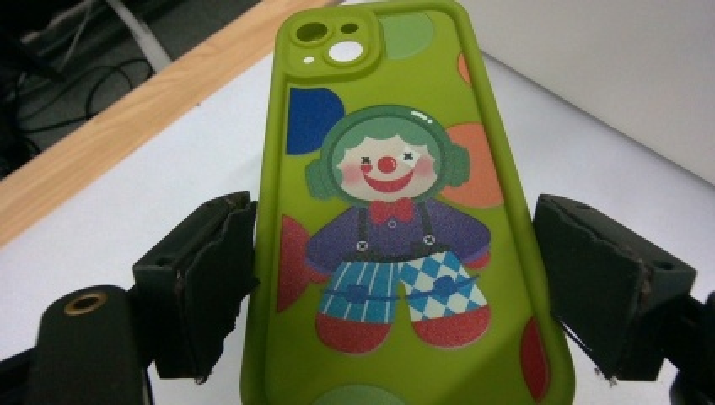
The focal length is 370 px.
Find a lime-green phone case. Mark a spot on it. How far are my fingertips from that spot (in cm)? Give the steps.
Where the fingertips would meet: at (388, 227), depth: about 11.4 cm
Lime-green phone case: at (398, 307), depth: about 8.4 cm
Ahead = object depth - fingertip depth = 8.4 - 11.4 = -3.0 cm
Right of the fingertips: about 0.0 cm
Down from the fingertips: about 1.6 cm
Distance = sqrt(ahead^2 + right^2 + down^2) = sqrt((-3.0)^2 + 0.0^2 + 1.6^2) = 3.4 cm
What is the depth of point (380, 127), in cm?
10.5
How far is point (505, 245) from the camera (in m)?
0.09
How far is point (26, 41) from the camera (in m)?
1.57
